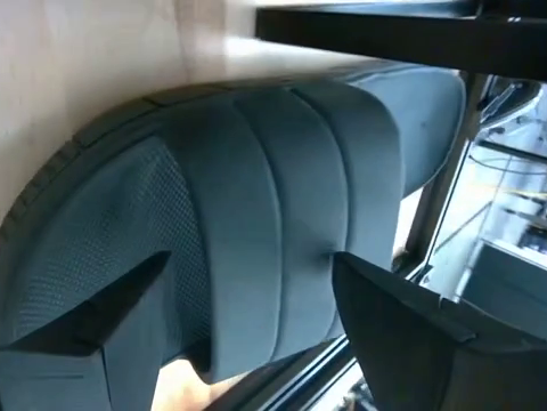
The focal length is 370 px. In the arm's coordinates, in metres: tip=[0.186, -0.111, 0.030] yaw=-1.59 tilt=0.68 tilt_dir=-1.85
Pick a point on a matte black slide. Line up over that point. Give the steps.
Matte black slide: at (250, 176)
Spot straight below the gripper: (263, 266)
Offset right in the image ≈ 0.001 m
Offset up in the image ≈ 0.026 m
Image right, in the arm's axes = (cos(yaw), sin(yaw)) = (cos(-1.59), sin(-1.59)) = (-0.019, -1.000)
Image up, in the arm's axes = (-sin(yaw), cos(yaw)) = (1.000, -0.019)
Move = offset right × image right + offset up × image up = 0.001 × (-0.019, -1.000) + 0.026 × (1.000, -0.019) = (0.026, -0.001) m
Target = tip + move = (0.186, -0.111) + (0.026, -0.001) = (0.212, -0.112) m
Length of the move = √(0.026² + (-0.001)²) = 0.026 m
Lined up to begin with (within 0.02 m)? 0.026 ≥ 0.02, so no
